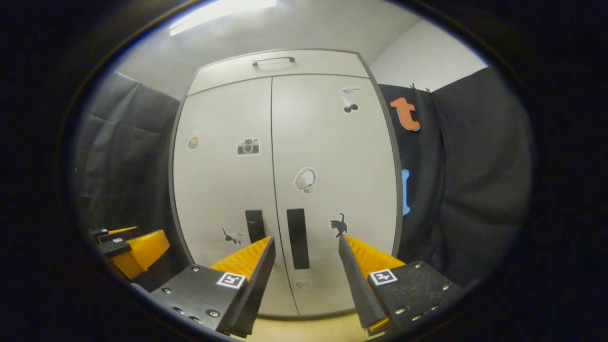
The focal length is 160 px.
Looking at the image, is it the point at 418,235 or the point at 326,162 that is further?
the point at 418,235

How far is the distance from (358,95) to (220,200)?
1.320ft

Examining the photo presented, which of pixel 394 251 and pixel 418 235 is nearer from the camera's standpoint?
pixel 394 251

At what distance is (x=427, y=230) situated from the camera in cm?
79.3

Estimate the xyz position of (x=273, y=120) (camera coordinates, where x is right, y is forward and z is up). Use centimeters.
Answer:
(-6.3, 28.2, 12.3)

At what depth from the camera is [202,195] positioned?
0.842 feet

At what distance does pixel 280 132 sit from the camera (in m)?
0.28

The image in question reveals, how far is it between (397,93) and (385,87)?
99 millimetres

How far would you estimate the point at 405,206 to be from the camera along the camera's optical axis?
81.5 cm

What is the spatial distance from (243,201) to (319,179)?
149 mm

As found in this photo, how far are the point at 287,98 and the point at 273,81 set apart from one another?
0.07 meters

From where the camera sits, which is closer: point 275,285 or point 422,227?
point 275,285

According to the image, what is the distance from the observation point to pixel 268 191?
0.27m

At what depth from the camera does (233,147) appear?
27.1cm

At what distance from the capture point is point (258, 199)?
267 mm

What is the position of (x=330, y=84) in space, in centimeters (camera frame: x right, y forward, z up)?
(6.1, 30.1, 24.6)

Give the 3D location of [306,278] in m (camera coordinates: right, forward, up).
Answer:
(0.003, 0.263, -0.261)

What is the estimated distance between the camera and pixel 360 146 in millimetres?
286

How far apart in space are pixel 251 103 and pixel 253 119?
0.158 ft

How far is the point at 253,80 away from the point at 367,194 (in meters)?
0.39

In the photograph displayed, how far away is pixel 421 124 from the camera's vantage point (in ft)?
2.57
